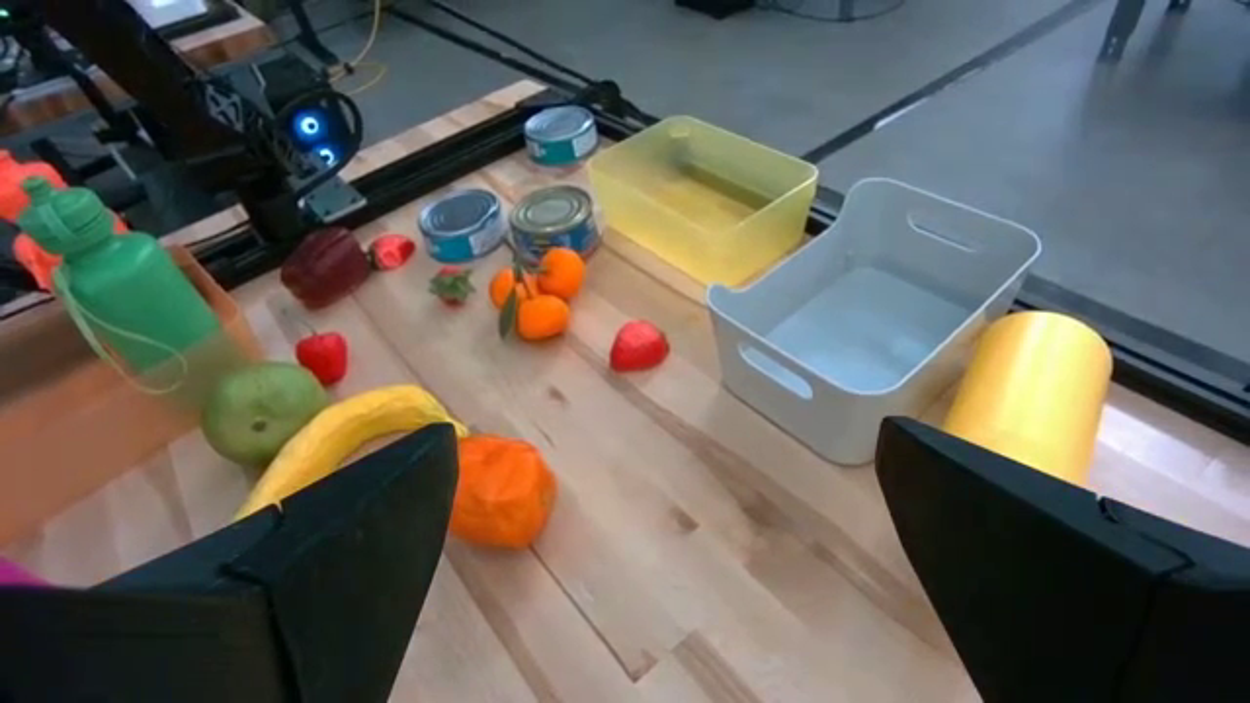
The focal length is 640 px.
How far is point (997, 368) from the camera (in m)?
0.357
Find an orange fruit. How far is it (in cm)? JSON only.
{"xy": [504, 282], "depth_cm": 53.6}
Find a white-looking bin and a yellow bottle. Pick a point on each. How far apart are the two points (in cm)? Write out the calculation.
White-looking bin: at (848, 332), depth ≈ 48.3 cm
Yellow bottle: at (1026, 411), depth ≈ 33.2 cm
Gap in the image plane ≈ 6.0 cm
Depth gap = 48.3 - 33.2 = 15.1 cm
Straight-line distance = sqrt(gap in the image plane^2 + depth gap^2) = sqrt(6.0^2 + 15.1^2) = 16.2 cm
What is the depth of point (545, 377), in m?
0.499
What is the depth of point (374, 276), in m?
0.634
